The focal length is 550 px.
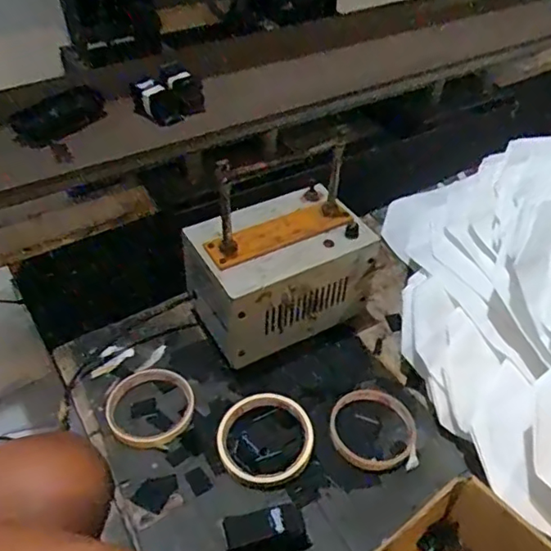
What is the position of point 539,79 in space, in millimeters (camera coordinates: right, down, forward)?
(554, -413, 1150)

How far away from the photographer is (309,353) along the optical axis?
59.8cm

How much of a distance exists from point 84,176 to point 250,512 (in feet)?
1.302

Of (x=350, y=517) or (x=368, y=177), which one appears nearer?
(x=350, y=517)

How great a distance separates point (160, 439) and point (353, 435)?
0.185m

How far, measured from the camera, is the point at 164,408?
0.553m

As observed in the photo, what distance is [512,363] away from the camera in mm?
529

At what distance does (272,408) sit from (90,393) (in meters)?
0.186

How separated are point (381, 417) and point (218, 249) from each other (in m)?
0.232

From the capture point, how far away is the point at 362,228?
561 mm

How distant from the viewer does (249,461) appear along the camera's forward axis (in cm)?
50.8

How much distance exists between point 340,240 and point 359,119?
0.274m

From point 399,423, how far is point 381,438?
0.085 feet

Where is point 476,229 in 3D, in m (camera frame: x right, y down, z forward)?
(0.229, -0.052, 0.624)

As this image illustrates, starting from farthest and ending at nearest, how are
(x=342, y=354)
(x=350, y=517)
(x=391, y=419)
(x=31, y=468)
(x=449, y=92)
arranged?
1. (x=449, y=92)
2. (x=342, y=354)
3. (x=391, y=419)
4. (x=350, y=517)
5. (x=31, y=468)

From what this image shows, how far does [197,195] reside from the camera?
721 millimetres

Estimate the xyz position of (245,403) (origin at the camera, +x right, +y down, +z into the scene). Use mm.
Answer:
(-30, 126, 543)

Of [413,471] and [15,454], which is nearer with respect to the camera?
[15,454]

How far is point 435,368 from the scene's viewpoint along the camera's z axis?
0.547 metres

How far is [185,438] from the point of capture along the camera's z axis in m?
0.531

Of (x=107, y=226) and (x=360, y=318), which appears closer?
(x=360, y=318)

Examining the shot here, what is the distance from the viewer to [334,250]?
1.824ft

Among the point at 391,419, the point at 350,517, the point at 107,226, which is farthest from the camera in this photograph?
the point at 107,226
